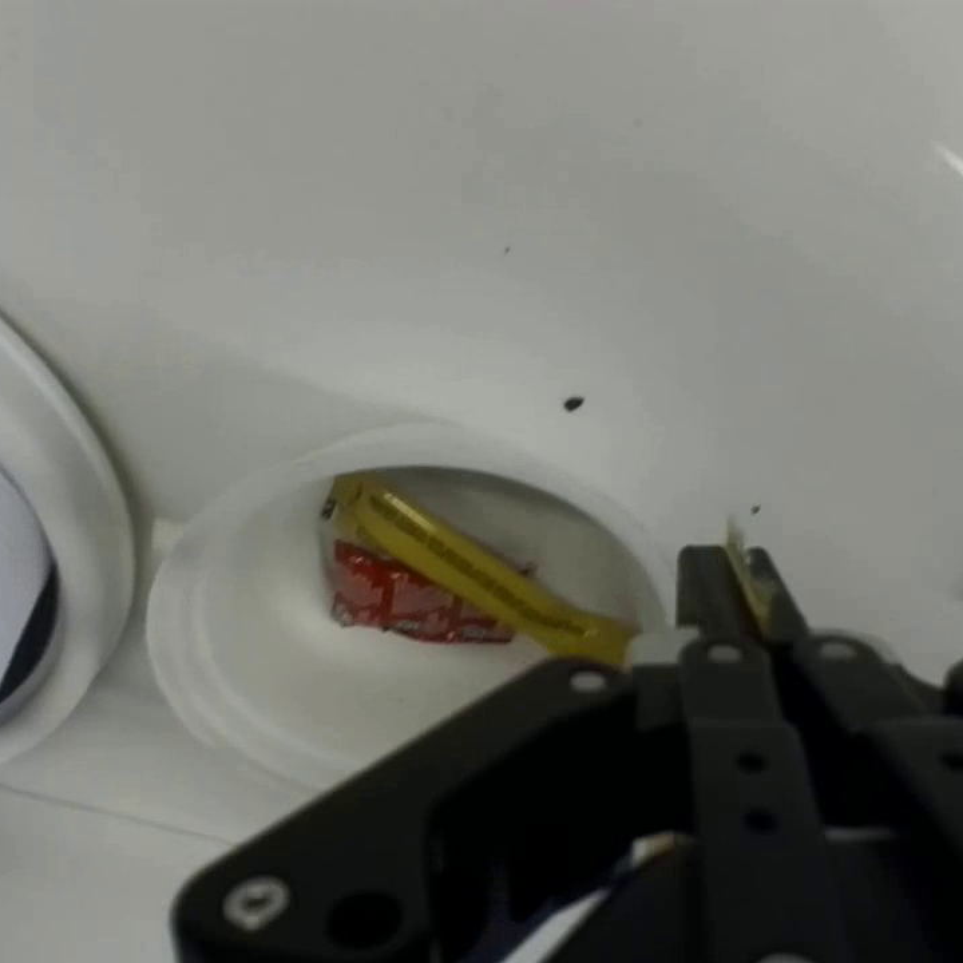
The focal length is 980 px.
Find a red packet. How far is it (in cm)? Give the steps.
Location: (400, 597)
Edges: (328, 575), (486, 643)
Apparent size = sqrt((486 - 328)^2 + (643 - 575)^2) = 172 px
Physical size ≈ 5.8 cm
Depth = focal length * physical size / apparent size = 980 * 5.8 / 172 = 33.0 cm
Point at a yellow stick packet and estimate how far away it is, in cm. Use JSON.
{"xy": [467, 569], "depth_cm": 30.2}
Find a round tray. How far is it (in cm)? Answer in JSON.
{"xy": [78, 496], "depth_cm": 27.7}
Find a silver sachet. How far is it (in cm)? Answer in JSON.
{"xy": [751, 577], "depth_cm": 15.3}
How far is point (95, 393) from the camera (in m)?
0.287
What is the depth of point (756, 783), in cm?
9.4
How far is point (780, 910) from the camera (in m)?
0.075
